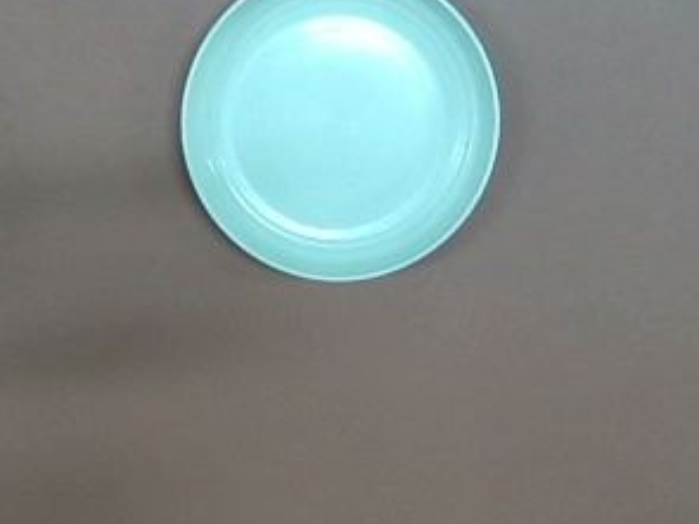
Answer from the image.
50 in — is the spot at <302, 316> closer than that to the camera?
Yes.
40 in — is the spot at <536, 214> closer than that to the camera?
Yes.
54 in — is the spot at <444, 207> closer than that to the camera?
Yes.
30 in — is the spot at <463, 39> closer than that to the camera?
Yes.
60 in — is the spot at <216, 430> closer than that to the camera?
Yes.
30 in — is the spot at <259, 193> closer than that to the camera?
Yes.
